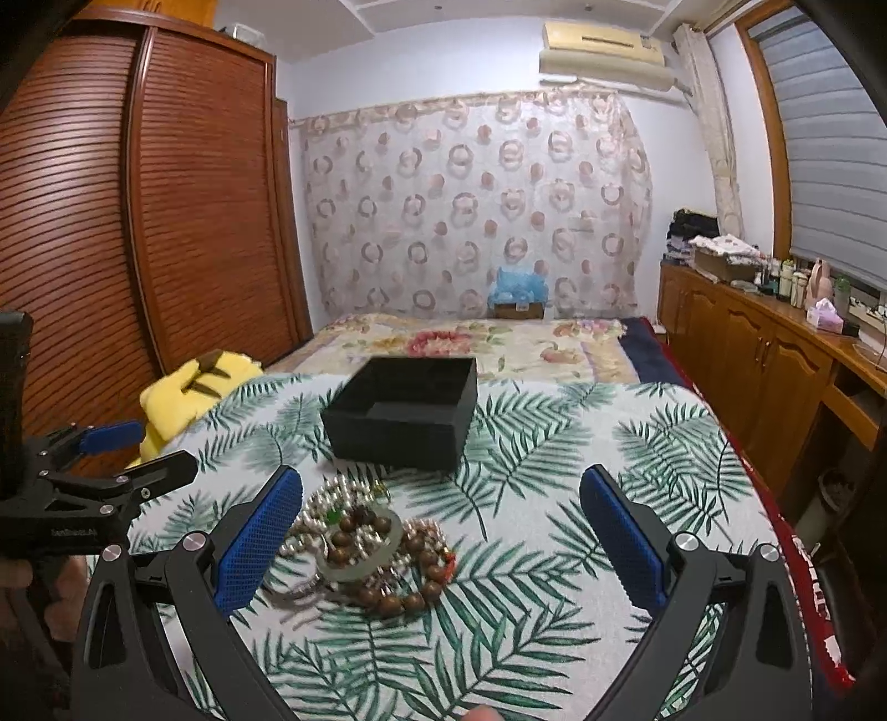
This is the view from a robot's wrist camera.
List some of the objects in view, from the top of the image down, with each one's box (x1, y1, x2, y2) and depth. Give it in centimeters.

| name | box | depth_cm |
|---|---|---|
| patterned curtain | [298, 87, 651, 318] | 200.2 |
| blue plastic bag | [488, 267, 548, 308] | 204.4 |
| yellow plush toy | [130, 351, 262, 467] | 57.7 |
| black open box | [321, 357, 477, 471] | 39.3 |

